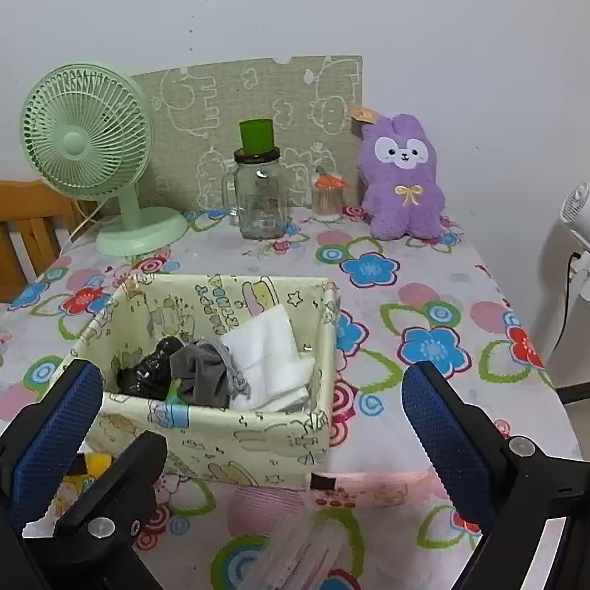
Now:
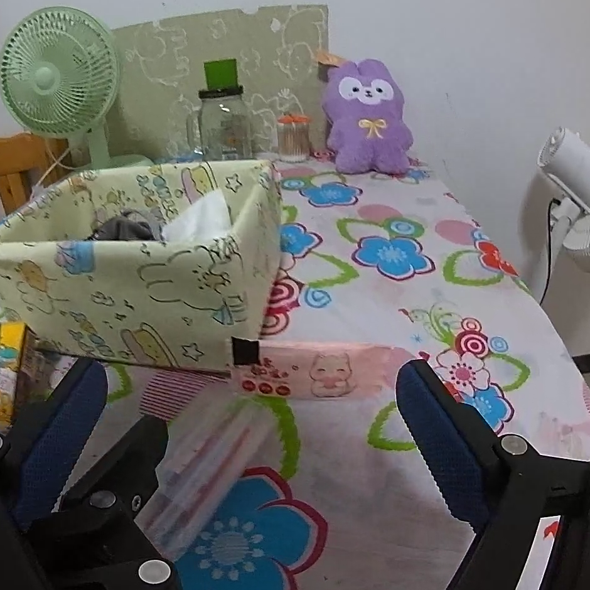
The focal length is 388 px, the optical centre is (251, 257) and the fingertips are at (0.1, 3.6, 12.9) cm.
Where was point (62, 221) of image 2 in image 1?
[121, 332]
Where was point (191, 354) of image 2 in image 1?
[272, 480]
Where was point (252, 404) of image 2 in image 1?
[328, 522]
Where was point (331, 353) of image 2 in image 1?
[393, 482]
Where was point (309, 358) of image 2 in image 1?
[375, 486]
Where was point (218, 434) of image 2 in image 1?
[305, 553]
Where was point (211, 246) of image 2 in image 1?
[306, 421]
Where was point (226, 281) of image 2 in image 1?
[315, 442]
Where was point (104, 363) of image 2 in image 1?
[184, 478]
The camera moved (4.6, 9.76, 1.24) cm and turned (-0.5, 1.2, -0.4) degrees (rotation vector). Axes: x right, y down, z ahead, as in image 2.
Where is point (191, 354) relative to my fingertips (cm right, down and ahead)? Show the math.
Match in image 1: (272, 480)
Lens distortion: too large to triangulate
Depth ≈ 23.4 cm
Right of the camera ≈ -3.7 cm
Down from the camera ≈ 6.1 cm
Offset = (right, down, depth) − fingertips = (-3.7, 6.1, 23.4) − (0.1, 3.6, 12.9) = (-3.8, 2.5, 10.5) cm
Between the fingers? no
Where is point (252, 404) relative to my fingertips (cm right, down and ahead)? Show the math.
Match in image 1: (328, 522)
Lens distortion: too large to triangulate
Depth ≈ 19.5 cm
Right of the camera ≈ 0.1 cm
Down from the camera ≈ 7.8 cm
Offset = (right, down, depth) − fingertips = (0.1, 7.8, 19.5) − (0.1, 3.6, 12.9) = (0.0, 4.2, 6.6) cm
Between the fingers? no
